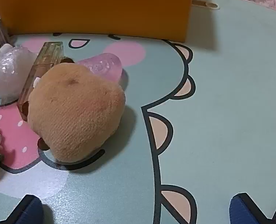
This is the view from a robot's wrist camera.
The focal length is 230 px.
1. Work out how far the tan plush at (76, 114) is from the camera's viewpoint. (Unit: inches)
4.3 inches.
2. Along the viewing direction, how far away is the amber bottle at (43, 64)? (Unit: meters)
0.152 meters.
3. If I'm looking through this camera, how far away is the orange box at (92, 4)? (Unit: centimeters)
17.5 centimeters.
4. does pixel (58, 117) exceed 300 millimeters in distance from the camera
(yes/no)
No.
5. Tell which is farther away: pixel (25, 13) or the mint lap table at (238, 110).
Pixel (25, 13).
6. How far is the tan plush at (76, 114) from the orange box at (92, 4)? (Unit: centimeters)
11.4 centimeters.
